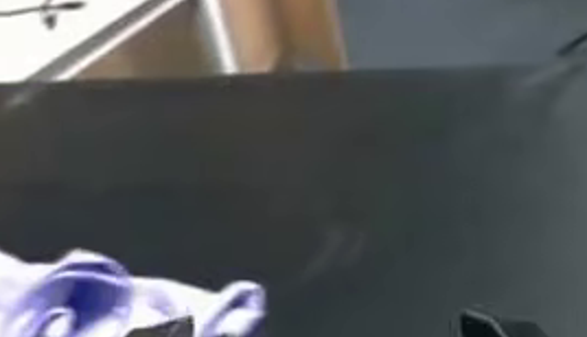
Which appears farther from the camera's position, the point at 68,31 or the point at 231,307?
the point at 68,31

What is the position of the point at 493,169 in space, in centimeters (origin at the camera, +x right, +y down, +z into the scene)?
(12.8, 0.1, 46.0)

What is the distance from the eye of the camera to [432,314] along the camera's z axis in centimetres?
36.5

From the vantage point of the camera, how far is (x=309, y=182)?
19.74 inches

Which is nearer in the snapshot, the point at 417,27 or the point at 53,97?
the point at 53,97

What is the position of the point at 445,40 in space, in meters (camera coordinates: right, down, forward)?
(0.586, -0.493, 2.764)

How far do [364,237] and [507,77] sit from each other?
0.687ft

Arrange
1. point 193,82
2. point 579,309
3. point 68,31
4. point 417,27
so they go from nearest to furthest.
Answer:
point 579,309 → point 193,82 → point 68,31 → point 417,27

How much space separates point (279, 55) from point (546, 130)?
6.983 ft

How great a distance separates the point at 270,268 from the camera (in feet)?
1.41

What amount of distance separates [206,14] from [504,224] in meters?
1.01

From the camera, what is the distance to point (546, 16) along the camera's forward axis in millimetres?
2709

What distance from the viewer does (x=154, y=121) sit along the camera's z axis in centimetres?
65.5

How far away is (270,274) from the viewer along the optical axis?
0.42 meters

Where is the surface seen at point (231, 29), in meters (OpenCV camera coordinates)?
(-0.195, -0.435, 2.249)

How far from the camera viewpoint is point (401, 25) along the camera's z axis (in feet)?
9.90

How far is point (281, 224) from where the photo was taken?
1.526 feet

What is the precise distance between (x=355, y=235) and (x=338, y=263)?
2.6cm

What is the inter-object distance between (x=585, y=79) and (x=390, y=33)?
247.8cm

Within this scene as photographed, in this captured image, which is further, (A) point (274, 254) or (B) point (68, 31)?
(B) point (68, 31)

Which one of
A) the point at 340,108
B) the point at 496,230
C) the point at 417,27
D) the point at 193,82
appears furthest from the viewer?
the point at 417,27

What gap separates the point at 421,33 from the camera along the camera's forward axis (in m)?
2.87

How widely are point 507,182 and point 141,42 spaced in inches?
82.43
